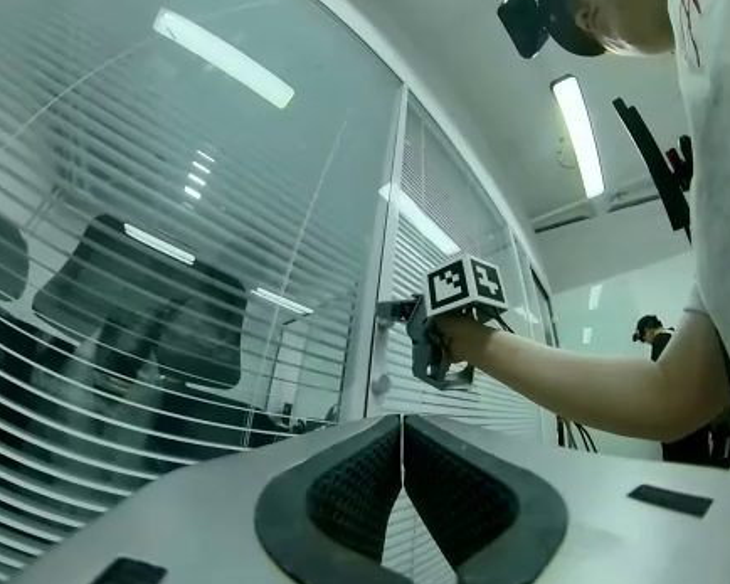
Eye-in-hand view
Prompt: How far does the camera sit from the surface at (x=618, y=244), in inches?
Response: 74.8 in

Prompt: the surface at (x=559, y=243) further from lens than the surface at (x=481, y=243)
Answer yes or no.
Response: yes

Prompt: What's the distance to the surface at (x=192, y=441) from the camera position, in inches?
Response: 9.2 in

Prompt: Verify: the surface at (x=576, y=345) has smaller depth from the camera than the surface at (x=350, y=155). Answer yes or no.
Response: no

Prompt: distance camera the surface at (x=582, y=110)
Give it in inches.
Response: 38.7 in

